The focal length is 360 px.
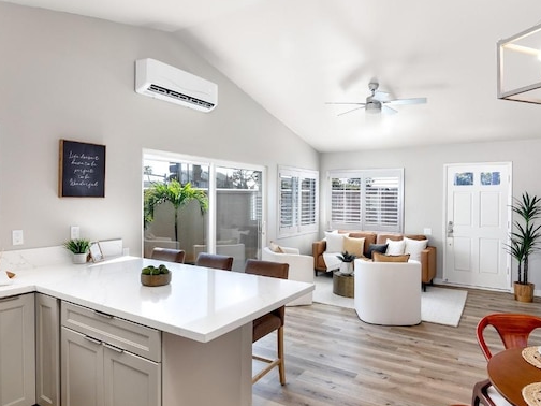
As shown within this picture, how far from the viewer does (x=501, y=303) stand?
531 cm

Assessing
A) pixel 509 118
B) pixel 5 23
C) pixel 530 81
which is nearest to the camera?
pixel 5 23

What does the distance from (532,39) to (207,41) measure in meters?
3.46

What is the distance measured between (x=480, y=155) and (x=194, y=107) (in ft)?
16.1

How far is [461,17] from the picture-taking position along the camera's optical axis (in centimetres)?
341

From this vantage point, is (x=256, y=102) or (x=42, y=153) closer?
(x=42, y=153)

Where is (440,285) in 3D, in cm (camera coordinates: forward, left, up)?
(650, -307, -148)

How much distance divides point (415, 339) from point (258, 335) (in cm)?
211

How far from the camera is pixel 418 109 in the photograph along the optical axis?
17.4ft

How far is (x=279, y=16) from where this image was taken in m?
3.67

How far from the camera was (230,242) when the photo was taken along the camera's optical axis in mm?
5328

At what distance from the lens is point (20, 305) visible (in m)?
2.43

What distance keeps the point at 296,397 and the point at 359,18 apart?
3466 millimetres

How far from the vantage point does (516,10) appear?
127 inches

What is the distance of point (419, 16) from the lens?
3452 mm

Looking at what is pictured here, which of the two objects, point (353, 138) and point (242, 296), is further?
point (353, 138)

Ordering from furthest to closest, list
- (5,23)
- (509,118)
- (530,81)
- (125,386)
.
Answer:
(509,118) → (530,81) → (5,23) → (125,386)

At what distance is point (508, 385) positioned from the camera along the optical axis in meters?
1.48

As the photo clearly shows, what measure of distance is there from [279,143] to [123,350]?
486cm

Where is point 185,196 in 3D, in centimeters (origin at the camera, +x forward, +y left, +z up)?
(459, 107, 9)

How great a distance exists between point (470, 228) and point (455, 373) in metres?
3.84

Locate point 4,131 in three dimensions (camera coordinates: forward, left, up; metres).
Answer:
(2.89, 2.07, 0.56)

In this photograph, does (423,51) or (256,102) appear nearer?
(423,51)
